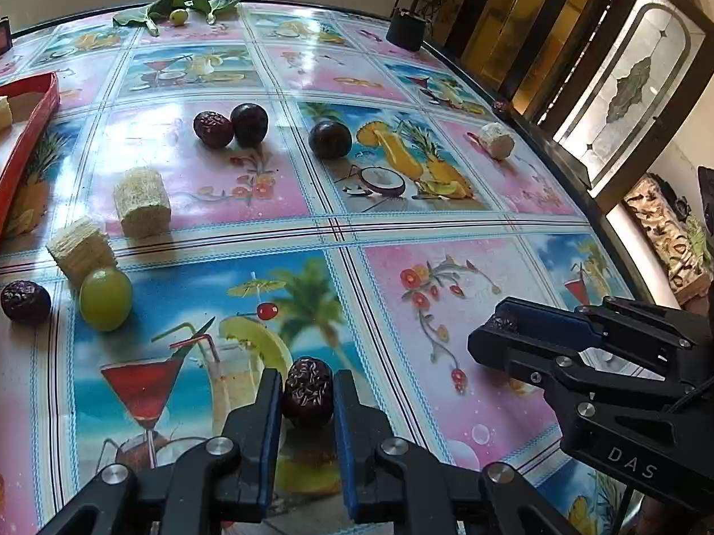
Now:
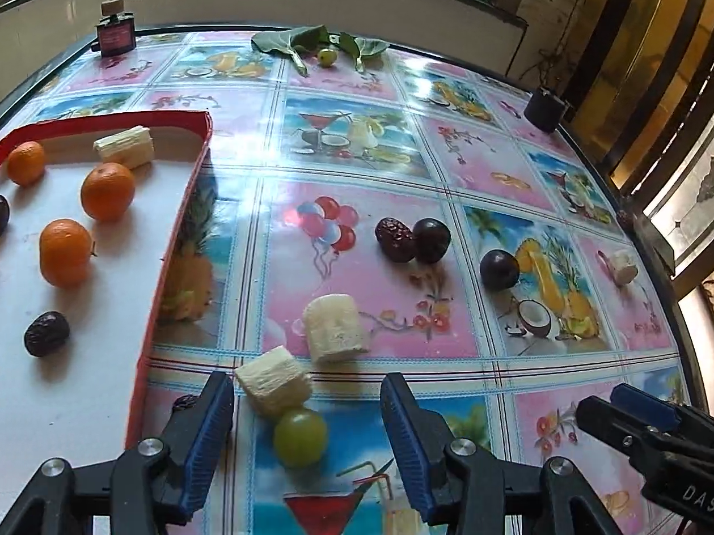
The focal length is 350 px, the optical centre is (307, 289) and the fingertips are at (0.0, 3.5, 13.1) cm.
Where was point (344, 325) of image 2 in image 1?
[141, 189]
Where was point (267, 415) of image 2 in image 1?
[76, 283]
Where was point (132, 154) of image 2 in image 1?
out of view
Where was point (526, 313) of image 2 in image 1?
[371, 177]
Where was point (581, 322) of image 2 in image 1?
[447, 185]
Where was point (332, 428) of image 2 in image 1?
[147, 293]
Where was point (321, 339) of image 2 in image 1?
[122, 207]
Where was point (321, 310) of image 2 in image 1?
[122, 183]
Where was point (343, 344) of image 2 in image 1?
[139, 203]
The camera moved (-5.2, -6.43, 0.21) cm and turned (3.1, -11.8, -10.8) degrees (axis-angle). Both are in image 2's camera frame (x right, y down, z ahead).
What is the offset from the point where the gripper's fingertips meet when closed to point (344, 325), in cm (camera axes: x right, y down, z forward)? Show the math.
In image 1: (141, 189)
Lens distortion: too large to triangulate
Depth ~ 15.4 cm
Right of the camera = (x - centre x) * depth / focal length = (344 - 307) * 15.4 / 350 = 1.6 cm
Down from the camera = (y - centre y) * depth / focal length = (325 - 289) * 15.4 / 350 = 1.6 cm
From the fingertips = (right, down, depth) - fingertips = (1.6, 1.6, 15.4) - (0.0, 3.5, 13.1) = (1.6, -1.9, 2.3) cm
Would closing now pinch that exact spot? no
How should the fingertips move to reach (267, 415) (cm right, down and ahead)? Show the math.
In image 1: (76, 283)
Lens distortion: too large to triangulate
Depth ~ 14.0 cm
Right of the camera ~ -1.7 cm
Down from the camera ~ 5.3 cm
From the fingertips = (right, down, depth) - fingertips = (-1.7, 5.3, 14.0) - (0.0, 3.5, 13.1) = (-1.7, 1.8, 0.9) cm
Would closing now pinch that exact spot? no
